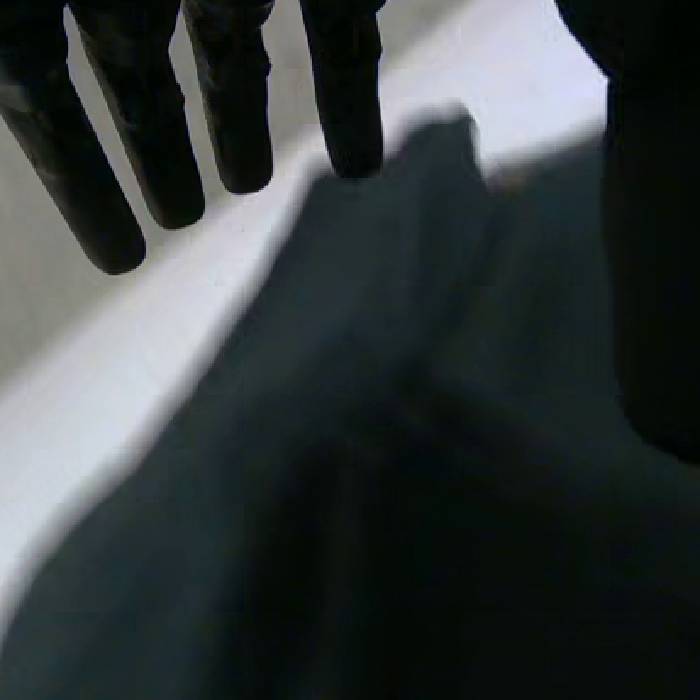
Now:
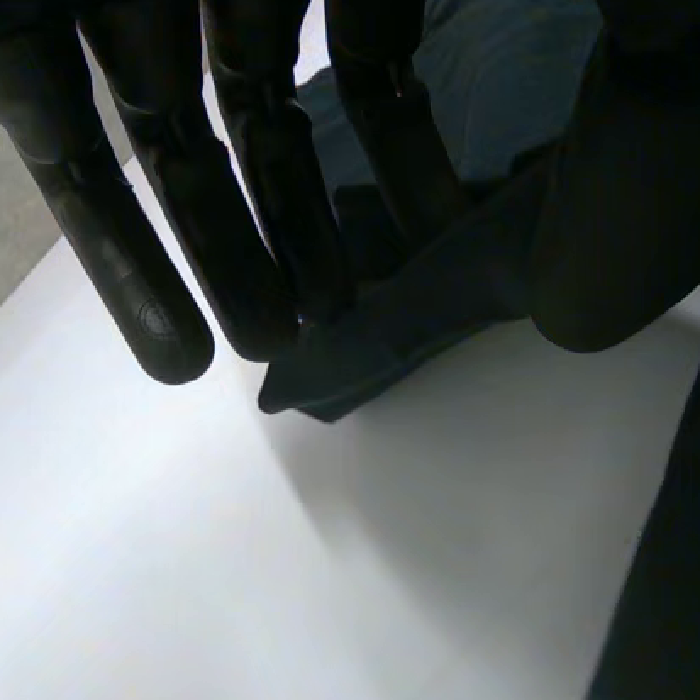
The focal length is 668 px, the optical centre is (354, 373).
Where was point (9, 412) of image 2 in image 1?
out of view
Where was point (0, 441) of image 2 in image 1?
out of view
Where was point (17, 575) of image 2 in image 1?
out of view
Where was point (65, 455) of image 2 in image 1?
out of view
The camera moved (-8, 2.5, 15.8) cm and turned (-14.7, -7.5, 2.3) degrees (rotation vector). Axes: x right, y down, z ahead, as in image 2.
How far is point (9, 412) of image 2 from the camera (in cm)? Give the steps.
Match in image 1: out of view, so can't triangulate
Depth ≈ 41.6 cm
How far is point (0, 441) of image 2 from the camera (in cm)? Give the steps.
Match in image 1: out of view, so can't triangulate
Depth ≈ 39.7 cm
